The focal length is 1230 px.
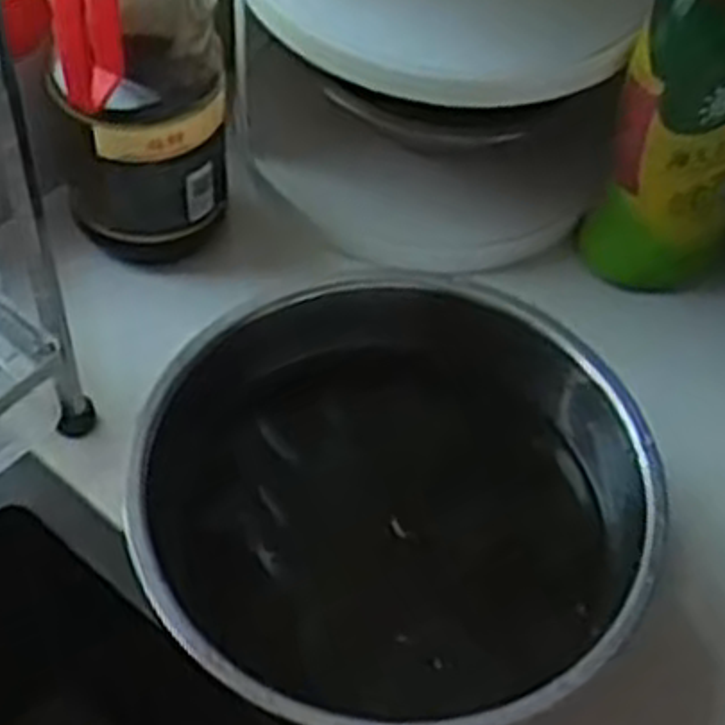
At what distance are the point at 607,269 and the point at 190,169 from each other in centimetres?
24.0

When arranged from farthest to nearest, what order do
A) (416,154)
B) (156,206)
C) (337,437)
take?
(337,437) → (416,154) → (156,206)

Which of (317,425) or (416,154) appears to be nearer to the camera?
(416,154)

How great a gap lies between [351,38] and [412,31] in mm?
32

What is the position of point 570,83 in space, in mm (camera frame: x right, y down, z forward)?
(105, -142, 625)

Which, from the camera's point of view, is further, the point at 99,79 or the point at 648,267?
the point at 648,267

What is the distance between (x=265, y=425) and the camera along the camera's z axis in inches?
35.56

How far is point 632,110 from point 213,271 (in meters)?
0.264

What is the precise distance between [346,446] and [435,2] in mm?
328

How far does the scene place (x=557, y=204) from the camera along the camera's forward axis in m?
0.712

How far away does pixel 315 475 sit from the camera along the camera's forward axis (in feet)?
2.901

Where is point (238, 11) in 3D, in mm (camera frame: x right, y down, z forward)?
(-66, -189, 668)

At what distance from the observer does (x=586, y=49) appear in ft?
2.024

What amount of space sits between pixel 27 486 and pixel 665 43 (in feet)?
1.240

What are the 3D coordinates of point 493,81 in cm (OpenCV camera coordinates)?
(6.7, -14.5, 63.4)

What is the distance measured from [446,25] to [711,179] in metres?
0.161

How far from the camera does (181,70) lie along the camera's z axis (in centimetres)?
60.5

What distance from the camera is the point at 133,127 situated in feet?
2.024

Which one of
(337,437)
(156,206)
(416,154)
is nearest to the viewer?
(156,206)

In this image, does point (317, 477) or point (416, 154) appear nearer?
point (416, 154)

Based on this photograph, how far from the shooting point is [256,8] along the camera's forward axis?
2.104 feet

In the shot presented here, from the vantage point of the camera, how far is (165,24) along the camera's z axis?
590 mm

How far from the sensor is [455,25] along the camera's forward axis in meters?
0.633
